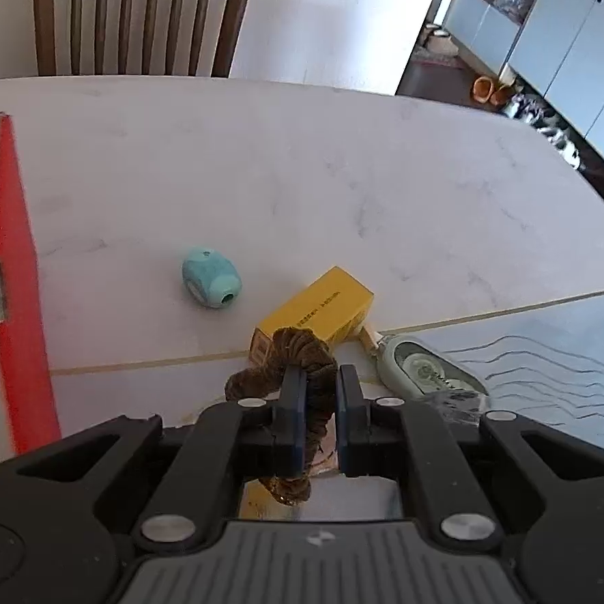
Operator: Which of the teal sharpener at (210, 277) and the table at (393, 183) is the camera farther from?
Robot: table
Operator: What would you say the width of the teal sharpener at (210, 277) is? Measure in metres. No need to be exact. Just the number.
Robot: 0.04
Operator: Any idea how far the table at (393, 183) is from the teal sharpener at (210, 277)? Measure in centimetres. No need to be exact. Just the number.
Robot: 20
